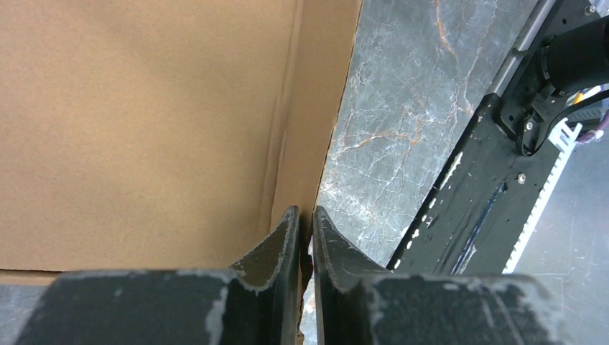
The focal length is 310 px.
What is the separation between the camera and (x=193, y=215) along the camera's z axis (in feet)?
0.605

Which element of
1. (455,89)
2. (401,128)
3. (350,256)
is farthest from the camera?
(455,89)

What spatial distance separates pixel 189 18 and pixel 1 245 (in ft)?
0.504

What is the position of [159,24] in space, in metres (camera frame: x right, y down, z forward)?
(-0.084, -0.083, 0.172)

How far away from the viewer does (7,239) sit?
0.155 metres

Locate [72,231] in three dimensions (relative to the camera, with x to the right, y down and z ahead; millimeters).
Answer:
(-126, 31, 164)

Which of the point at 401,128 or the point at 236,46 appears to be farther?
the point at 401,128

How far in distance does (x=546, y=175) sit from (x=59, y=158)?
1.420ft

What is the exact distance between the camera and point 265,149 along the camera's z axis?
0.653ft

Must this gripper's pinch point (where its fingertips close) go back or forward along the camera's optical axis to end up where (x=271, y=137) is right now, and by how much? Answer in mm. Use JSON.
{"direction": "forward", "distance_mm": 51}

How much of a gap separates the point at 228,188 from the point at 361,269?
13.2 cm

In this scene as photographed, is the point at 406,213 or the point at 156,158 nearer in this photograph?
the point at 156,158

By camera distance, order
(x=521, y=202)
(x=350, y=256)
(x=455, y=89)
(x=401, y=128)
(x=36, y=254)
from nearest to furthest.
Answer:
(x=350, y=256) → (x=36, y=254) → (x=401, y=128) → (x=455, y=89) → (x=521, y=202)

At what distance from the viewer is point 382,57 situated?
0.281 m

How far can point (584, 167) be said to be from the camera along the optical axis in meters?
0.363

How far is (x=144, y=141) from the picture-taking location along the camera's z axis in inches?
6.81

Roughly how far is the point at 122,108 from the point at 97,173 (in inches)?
1.49

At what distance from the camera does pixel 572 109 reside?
1.130ft

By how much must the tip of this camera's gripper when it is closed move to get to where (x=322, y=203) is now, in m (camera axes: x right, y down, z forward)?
(0.013, 0.007, 0.112)

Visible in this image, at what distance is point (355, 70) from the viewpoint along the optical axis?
272mm

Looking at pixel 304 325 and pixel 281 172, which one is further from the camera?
pixel 281 172

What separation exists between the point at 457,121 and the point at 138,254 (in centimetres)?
29.4

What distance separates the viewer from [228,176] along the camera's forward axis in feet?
0.627

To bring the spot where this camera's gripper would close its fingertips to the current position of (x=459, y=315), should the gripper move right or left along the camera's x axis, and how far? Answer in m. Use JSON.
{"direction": "right", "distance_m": 0.017}

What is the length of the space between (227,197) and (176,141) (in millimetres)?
44

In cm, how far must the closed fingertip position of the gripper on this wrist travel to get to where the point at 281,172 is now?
5.8

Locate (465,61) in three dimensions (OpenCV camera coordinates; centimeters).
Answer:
(15.8, -11.3, 31.1)
